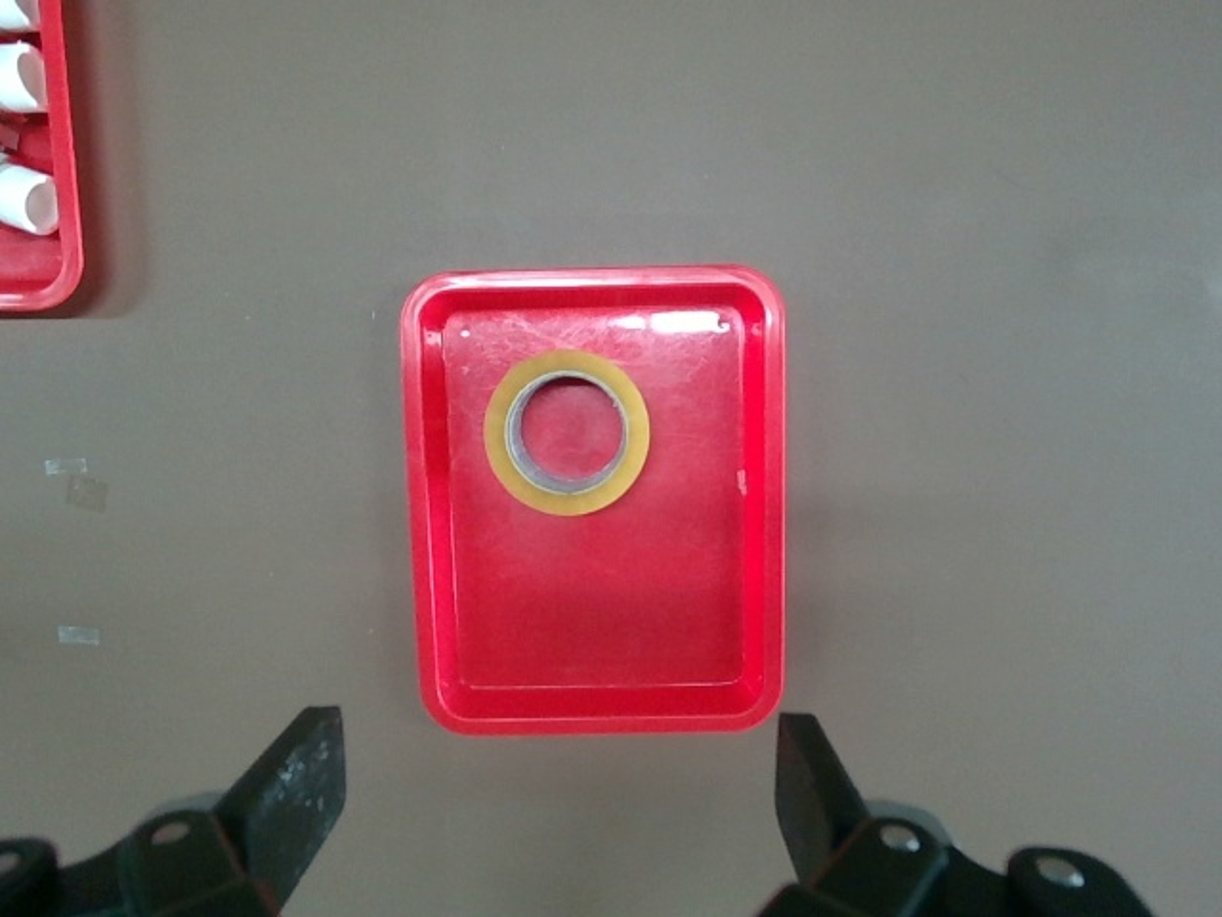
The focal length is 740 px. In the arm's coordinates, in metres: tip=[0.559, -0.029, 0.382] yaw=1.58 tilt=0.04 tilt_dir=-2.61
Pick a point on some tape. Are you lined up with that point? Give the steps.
Tape: pixel (554, 495)
Going straight down, the gripper lands at: (605, 509)
Error right in the picture ≈ -0.034 m
Error up in the picture ≈ 0.009 m
Picture right, in the arm's axes = (cos(yaw), sin(yaw)) = (cos(1.58), sin(1.58)) = (-0.009, 1.000)
Picture up, in the arm's axes = (-sin(yaw), cos(yaw)) = (-1.000, -0.009)
Move = error right · picture right + error up · picture up = -0.034 · (-0.009, 1.000) + 0.009 · (-1.000, -0.009) = (-0.009, -0.034) m
Target = tip + move = (0.559, -0.029) + (-0.009, -0.034) = (0.550, -0.063) m
Length of the move = √((-0.009)² + (-0.034)²) = 0.035 m
Lined up (within 0.02 m)? 0.035 ≥ 0.02, so no
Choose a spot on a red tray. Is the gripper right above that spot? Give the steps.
Red tray: pixel (575, 612)
Going straight down, the gripper lands at: (605, 509)
Error right in the picture ≈ -0.025 m
Error up in the picture ≈ -0.087 m
Picture right, in the arm's axes = (cos(yaw), sin(yaw)) = (cos(1.58), sin(1.58)) = (-0.009, 1.000)
Picture up, in the arm's axes = (-sin(yaw), cos(yaw)) = (-1.000, -0.009)
Move = error right · picture right + error up · picture up = -0.025 · (-0.009, 1.000) + (-0.087) · (-1.000, -0.009) = (0.087, -0.024) m
Target = tip + move = (0.559, -0.029) + (0.087, -0.024) = (0.646, -0.053) m
Length of the move = √(0.087² + (-0.024)²) = 0.090 m
Lined up (within 0.02 m)? 0.090 ≥ 0.02, so no
